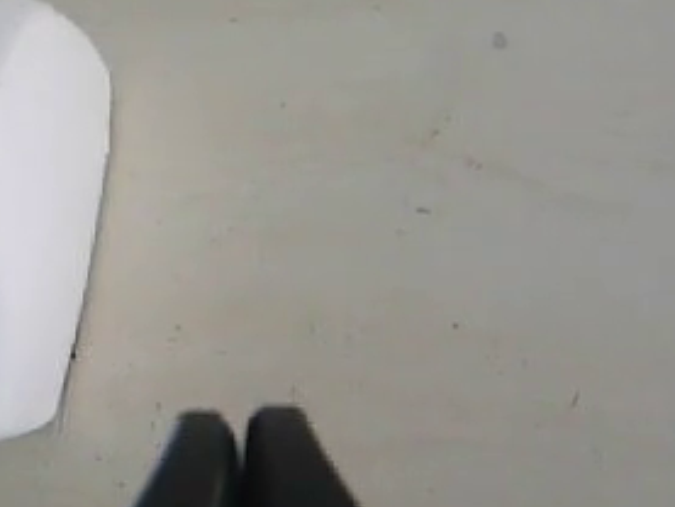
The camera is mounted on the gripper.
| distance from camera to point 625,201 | 29.5cm |
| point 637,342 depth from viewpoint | 28.7cm |
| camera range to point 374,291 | 30.9cm |
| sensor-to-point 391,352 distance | 30.4cm |
